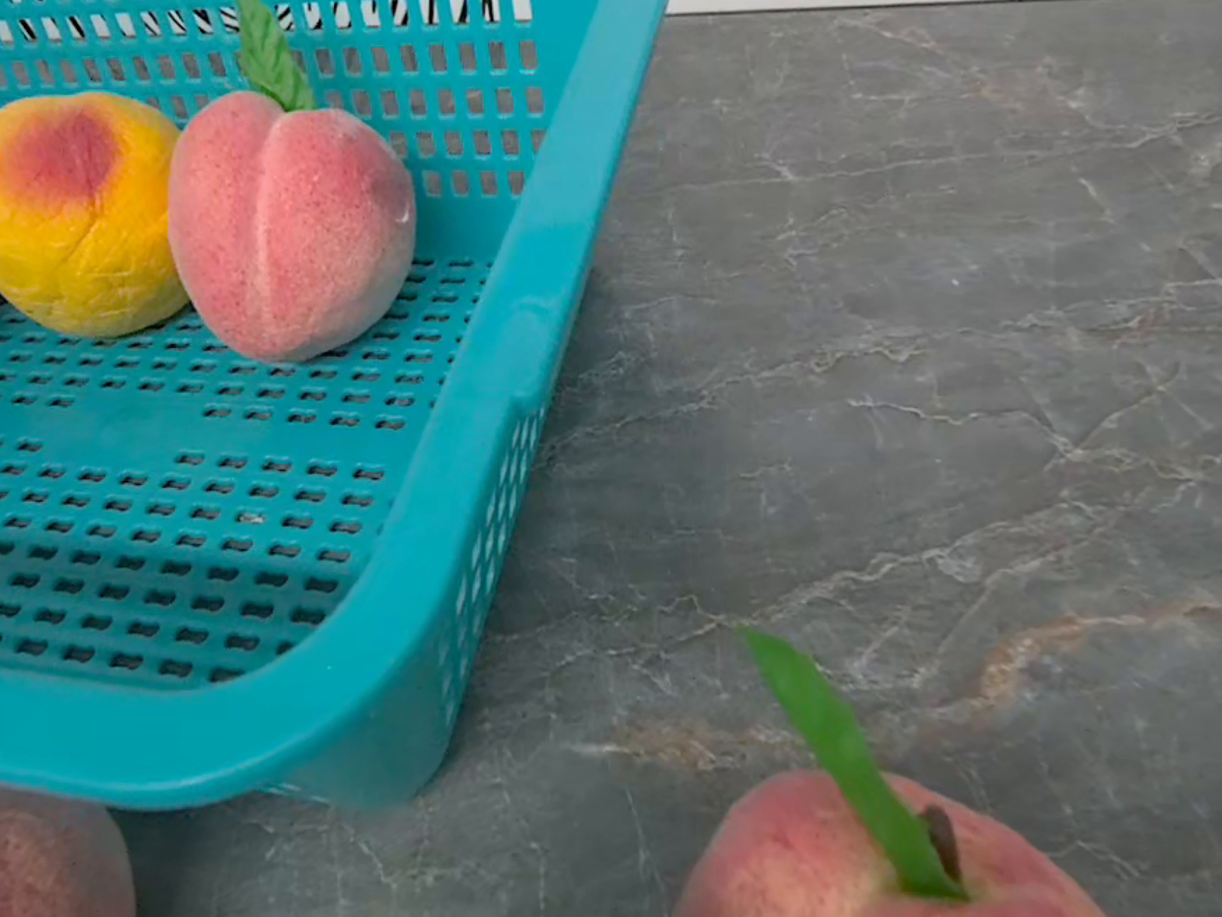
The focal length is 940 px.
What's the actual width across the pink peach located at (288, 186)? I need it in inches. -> Maybe 2.7in.
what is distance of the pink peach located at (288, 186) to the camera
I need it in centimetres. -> The depth is 26.5cm.
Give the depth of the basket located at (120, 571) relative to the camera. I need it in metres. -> The depth is 0.268m.
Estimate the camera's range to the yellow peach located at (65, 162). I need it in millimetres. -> Looks like 286mm.
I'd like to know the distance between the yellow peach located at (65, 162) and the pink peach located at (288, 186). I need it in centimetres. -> I'd say 7.9cm.
